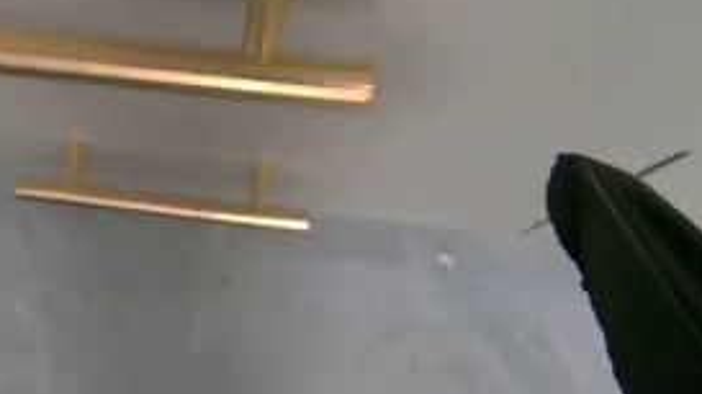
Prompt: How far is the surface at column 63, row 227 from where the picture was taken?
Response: Roughly 584 millimeters from the viewpoint.

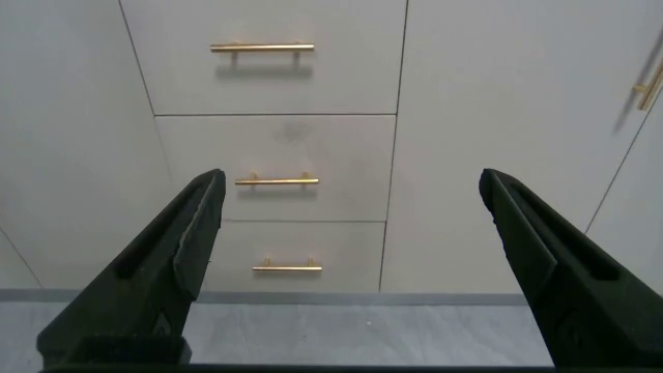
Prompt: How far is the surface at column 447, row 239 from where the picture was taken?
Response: Roughly 724 millimeters from the viewpoint.

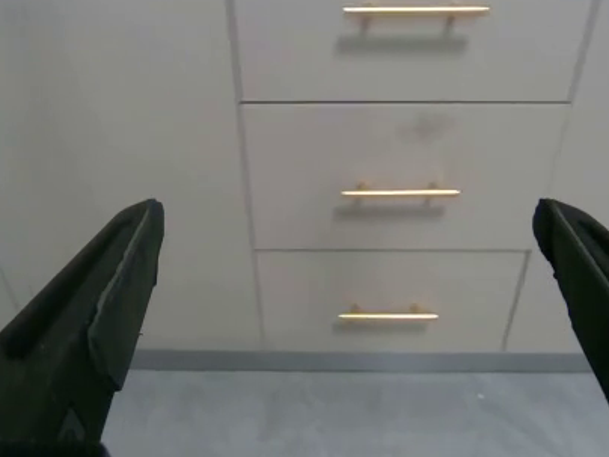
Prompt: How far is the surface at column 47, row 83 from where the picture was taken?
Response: Roughly 598 millimeters from the viewpoint.

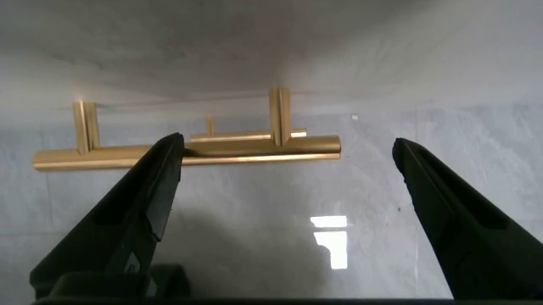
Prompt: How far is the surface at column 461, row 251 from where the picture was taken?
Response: Roughly 79 millimeters from the viewpoint.

